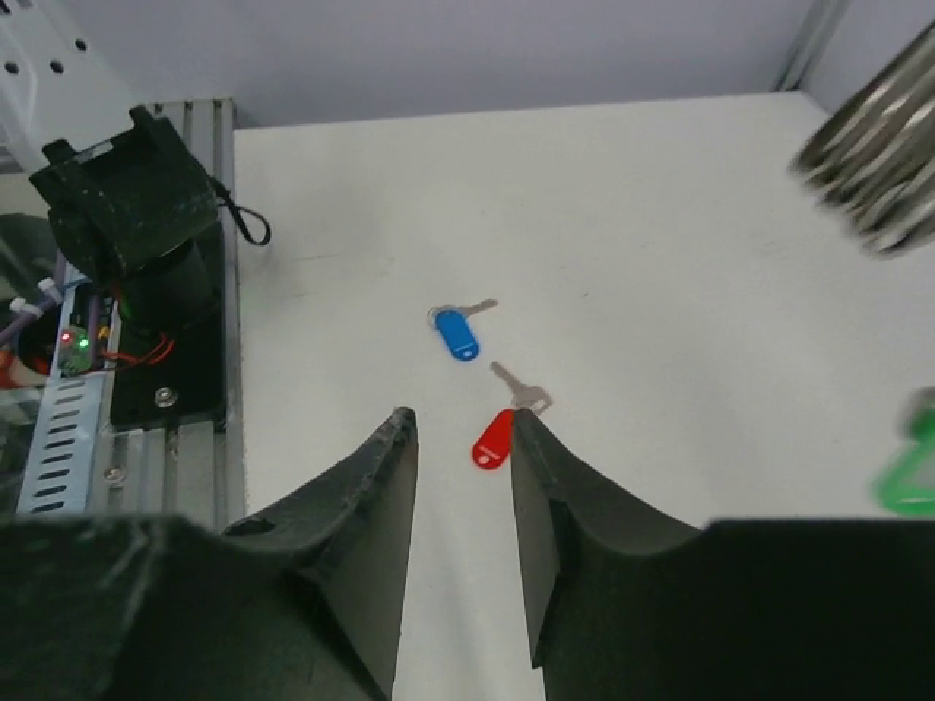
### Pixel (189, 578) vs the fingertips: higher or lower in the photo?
lower

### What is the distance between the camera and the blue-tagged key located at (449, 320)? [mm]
435

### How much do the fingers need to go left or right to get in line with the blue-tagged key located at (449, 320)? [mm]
left 15

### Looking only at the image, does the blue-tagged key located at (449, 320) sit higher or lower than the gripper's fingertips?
higher

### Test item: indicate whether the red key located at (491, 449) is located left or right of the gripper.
right

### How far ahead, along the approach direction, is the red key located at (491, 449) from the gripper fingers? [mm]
107

